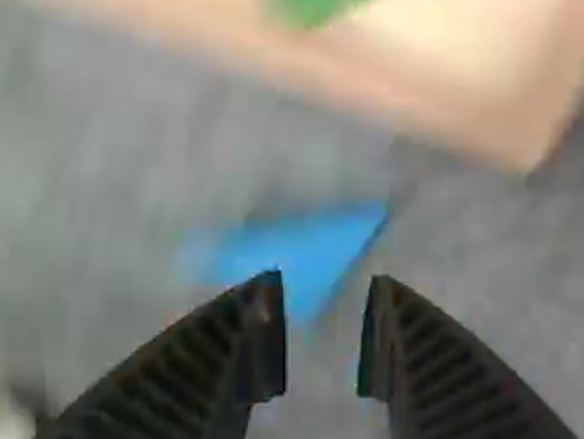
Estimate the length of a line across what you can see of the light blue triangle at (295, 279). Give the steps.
Real size ~ 2.6 cm
Edge pixels: (285, 218), (304, 324)
Size in pixels = sqrt((304 - 285)**2 + (324 - 218)**2) = 108 px
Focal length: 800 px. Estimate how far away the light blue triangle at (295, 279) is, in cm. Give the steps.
Distance from the camera = focal length * real size / size in pixels = 800 * 2.6 / 108 = 19.3 cm
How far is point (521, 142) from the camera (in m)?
0.165
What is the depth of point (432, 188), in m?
0.177
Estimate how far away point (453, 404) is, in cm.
9.9
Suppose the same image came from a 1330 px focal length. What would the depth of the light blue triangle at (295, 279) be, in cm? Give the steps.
Distance from the camera = focal length * real size / size in pixels = 1330 * 2.6 / 108 = 32.0 cm
